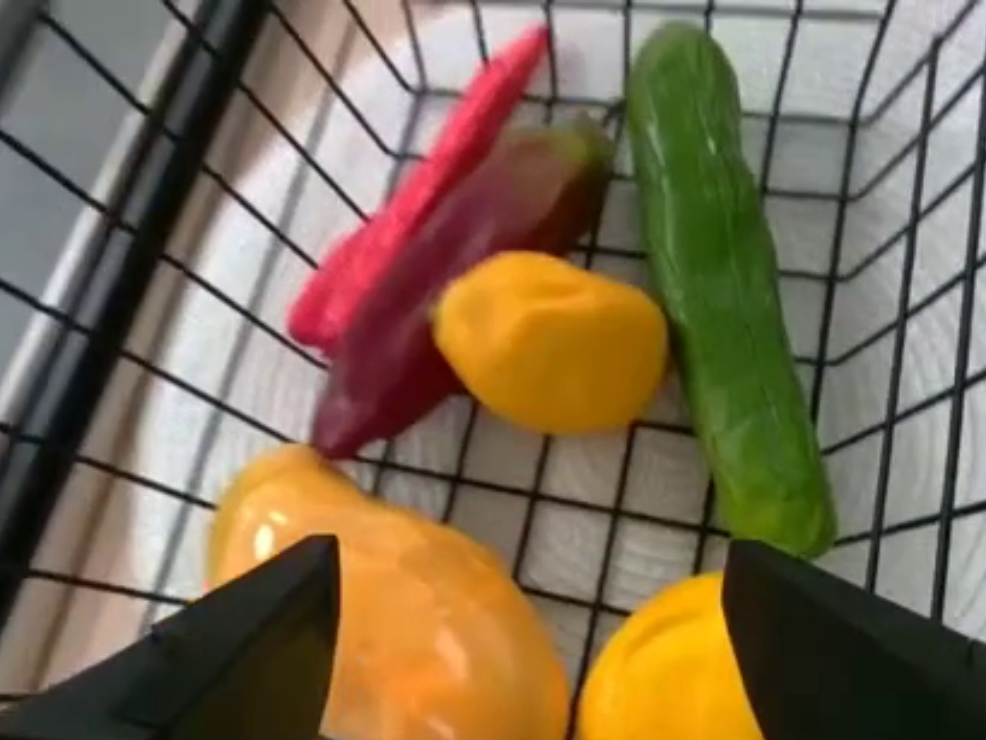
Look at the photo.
Is the list [the orange-yellow fruit at [401, 632], the green cucumber at [726, 288]] already sorted by image x from smallest to largest, with x growing rightward? Return JSON. Answer: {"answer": "yes"}
Which side of the orange-yellow fruit at [401, 632], right or left from the camera's view, is farther from the green cucumber at [726, 288] for a hand to reach in? Return JSON. Answer: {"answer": "left"}
